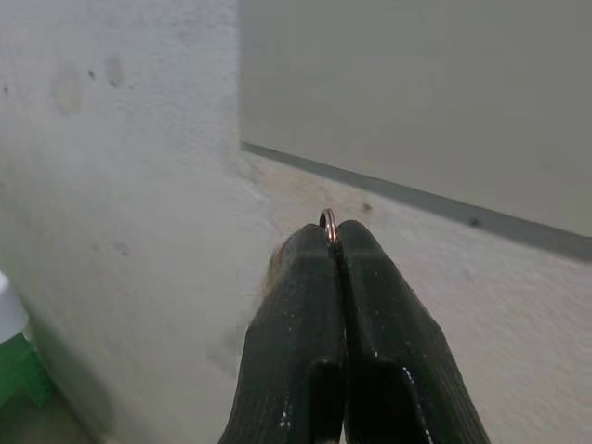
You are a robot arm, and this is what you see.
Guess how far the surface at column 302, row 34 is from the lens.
18.4 centimeters.
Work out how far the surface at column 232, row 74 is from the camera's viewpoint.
22.6 centimeters.
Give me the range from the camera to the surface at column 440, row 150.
16.9 centimeters.
